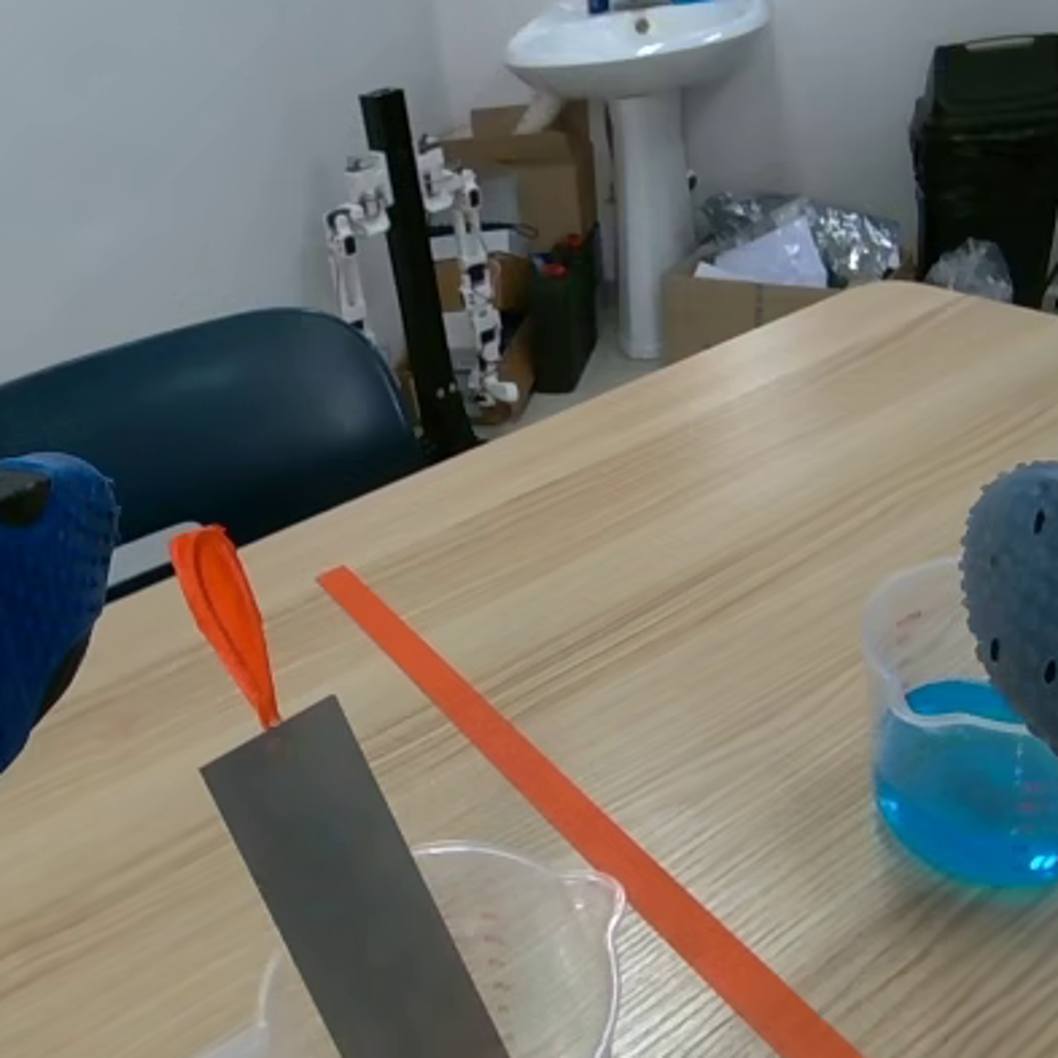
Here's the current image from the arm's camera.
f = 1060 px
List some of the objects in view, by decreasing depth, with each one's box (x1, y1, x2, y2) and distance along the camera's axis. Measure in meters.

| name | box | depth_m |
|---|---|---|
| cardboard box | [442, 102, 598, 250] | 2.537 |
| cardboard box | [662, 253, 843, 363] | 2.413 |
| clear plastic bag | [926, 240, 1012, 302] | 2.218 |

